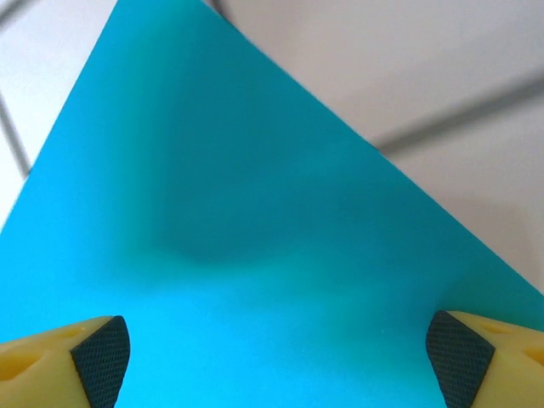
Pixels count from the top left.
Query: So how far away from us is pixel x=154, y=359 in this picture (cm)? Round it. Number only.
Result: 13
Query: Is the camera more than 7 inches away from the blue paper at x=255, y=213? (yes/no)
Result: No
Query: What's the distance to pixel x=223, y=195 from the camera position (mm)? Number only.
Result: 107
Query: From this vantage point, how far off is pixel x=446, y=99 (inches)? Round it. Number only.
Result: 3
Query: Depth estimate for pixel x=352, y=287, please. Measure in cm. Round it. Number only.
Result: 10
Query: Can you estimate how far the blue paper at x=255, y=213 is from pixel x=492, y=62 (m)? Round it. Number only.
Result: 0.07
